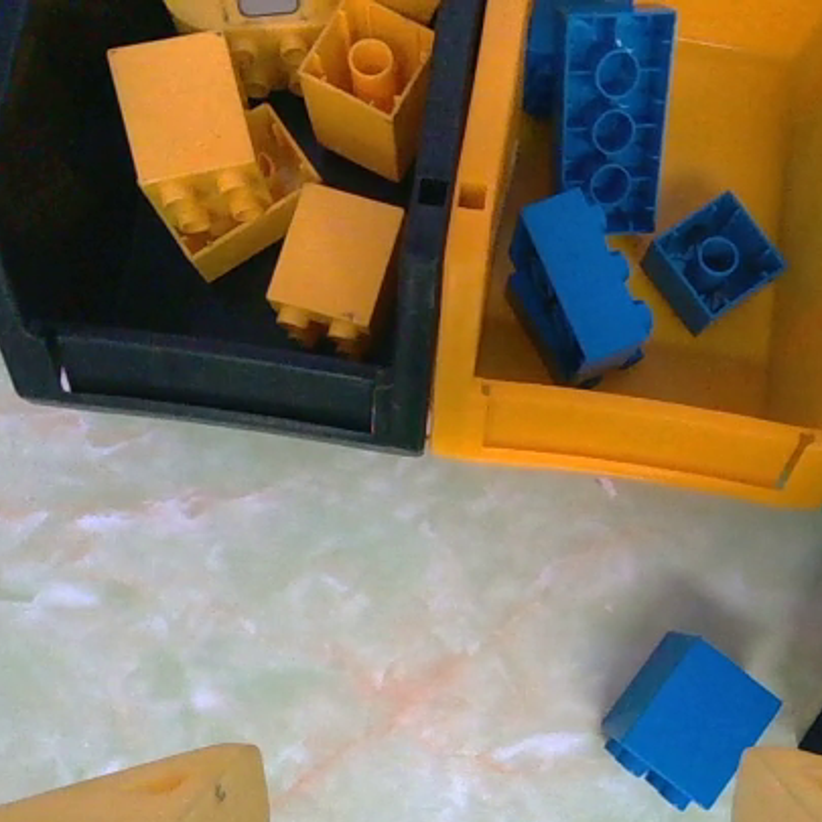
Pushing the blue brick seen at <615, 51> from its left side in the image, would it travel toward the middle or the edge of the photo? the edge
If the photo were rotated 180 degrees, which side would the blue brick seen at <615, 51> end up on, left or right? left
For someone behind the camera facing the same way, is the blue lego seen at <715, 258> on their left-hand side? no
